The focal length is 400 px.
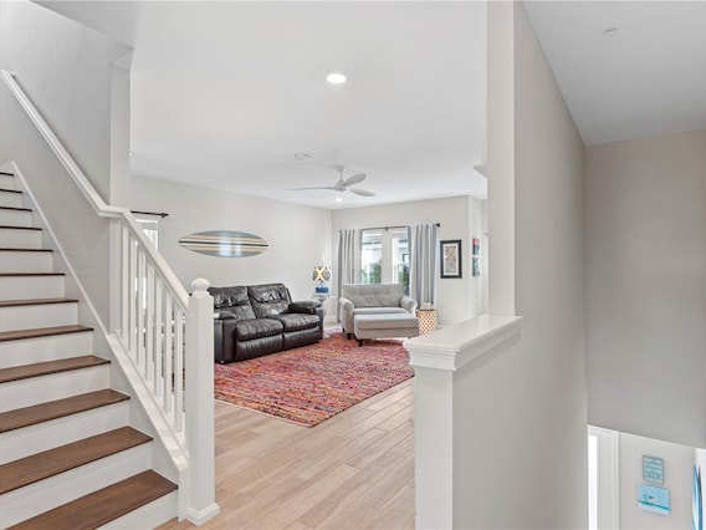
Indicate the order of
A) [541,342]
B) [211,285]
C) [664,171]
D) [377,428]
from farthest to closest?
[211,285], [664,171], [377,428], [541,342]

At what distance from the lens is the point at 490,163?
1749 mm

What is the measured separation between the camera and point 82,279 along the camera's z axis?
8.53 feet

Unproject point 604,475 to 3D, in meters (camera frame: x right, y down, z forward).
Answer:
(3.22, 2.69, 5.15)

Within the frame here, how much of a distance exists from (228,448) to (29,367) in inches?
48.7

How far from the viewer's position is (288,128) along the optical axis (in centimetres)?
382

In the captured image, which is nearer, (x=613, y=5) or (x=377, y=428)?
(x=613, y=5)

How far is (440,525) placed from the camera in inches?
44.4

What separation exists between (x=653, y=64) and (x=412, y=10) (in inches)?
60.7

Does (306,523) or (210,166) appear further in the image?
(210,166)

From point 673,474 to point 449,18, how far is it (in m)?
5.69

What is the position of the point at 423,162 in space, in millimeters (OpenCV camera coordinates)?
(871, -1270, 5005)

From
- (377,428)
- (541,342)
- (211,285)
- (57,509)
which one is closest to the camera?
(57,509)

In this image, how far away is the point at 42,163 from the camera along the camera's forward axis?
2951 millimetres

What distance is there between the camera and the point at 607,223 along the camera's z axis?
154 inches

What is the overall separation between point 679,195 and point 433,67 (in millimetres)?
2654

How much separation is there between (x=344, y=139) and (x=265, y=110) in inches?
38.8

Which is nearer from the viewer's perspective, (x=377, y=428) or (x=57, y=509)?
(x=57, y=509)

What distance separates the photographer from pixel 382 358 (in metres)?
5.23

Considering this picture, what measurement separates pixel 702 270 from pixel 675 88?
1.69 m

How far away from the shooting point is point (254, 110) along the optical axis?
11.2 ft

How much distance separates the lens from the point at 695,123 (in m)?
3.36

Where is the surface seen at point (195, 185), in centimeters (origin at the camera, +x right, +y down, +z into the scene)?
(-246, -123, 632)
